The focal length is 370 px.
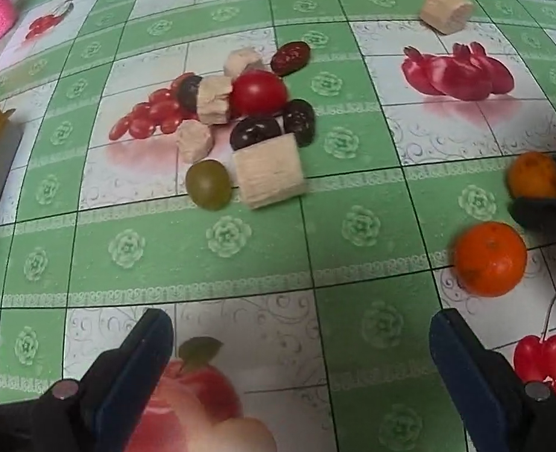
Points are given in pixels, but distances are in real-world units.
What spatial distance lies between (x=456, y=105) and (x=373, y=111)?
58 millimetres

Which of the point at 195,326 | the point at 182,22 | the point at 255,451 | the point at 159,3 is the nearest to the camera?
the point at 255,451

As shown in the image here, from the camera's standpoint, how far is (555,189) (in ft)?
0.51

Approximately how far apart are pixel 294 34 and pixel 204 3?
0.344 ft

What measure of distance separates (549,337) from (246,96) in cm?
20.7

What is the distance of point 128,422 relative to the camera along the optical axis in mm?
78

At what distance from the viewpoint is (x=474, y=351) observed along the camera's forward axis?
0.275ft

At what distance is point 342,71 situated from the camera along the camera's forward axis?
0.755 feet

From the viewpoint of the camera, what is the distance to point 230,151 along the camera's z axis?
0.21 meters

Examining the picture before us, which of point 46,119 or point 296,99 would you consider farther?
point 46,119

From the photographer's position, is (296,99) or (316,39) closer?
(296,99)

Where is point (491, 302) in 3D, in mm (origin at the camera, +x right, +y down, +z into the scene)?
(104, 38, 157)

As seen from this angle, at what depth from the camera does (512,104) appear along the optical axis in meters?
0.21

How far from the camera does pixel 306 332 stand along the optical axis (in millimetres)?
163

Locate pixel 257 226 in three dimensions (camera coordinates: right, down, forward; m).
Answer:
(-0.011, 0.000, 0.189)

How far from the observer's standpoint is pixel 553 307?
14.9cm

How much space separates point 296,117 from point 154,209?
94mm

